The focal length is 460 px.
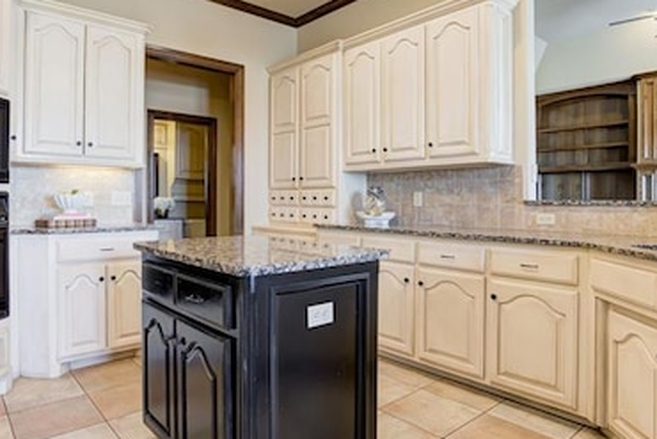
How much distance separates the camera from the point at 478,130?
300 cm

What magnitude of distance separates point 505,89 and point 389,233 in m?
1.18

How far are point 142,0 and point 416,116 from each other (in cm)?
240

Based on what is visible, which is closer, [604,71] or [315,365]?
[315,365]

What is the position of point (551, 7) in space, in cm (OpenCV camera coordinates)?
(193, -186, 418)

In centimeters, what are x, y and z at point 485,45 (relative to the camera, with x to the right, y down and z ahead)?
(96, -109, 293)

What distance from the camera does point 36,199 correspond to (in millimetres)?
3126

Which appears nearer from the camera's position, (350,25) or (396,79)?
(396,79)

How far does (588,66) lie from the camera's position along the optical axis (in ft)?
15.5

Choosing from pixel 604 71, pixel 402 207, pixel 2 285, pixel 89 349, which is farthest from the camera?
pixel 604 71

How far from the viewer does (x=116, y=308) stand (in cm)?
306

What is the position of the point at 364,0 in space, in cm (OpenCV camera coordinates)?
(30, -195, 408)

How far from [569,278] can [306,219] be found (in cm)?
219

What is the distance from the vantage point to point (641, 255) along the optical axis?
195cm

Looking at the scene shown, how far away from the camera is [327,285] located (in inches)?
64.8

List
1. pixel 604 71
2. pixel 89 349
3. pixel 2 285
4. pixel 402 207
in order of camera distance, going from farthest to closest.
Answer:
1. pixel 604 71
2. pixel 402 207
3. pixel 89 349
4. pixel 2 285

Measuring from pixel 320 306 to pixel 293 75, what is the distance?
2993 millimetres

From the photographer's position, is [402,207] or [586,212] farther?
[402,207]

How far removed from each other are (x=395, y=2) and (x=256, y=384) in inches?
134

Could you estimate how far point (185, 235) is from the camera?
6.12 m

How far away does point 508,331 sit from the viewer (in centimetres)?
264

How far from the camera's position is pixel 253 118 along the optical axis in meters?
4.34

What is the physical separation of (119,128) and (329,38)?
2.22 metres
